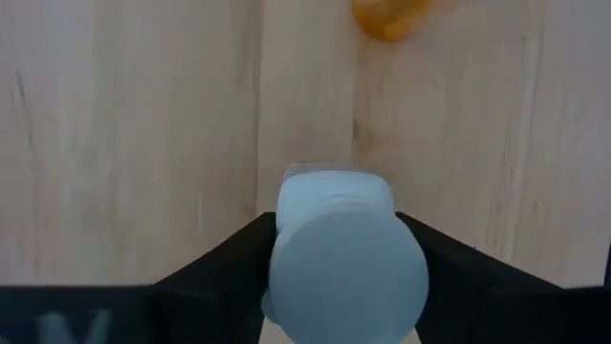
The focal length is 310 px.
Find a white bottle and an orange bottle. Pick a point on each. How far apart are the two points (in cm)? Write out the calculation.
White bottle: pixel (345, 296), depth ≈ 7.3 cm
Orange bottle: pixel (385, 17), depth ≈ 14.2 cm
Offset across the image ≈ 10.5 cm
Depth offset = 14.2 − 7.3 = 6.9 cm
Straight-line distance = √(offset across the image² + depth offset²) = √(10.5² + 6.9²) = 12.6 cm
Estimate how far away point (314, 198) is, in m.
0.09
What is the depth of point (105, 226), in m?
0.15
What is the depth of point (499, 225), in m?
0.18
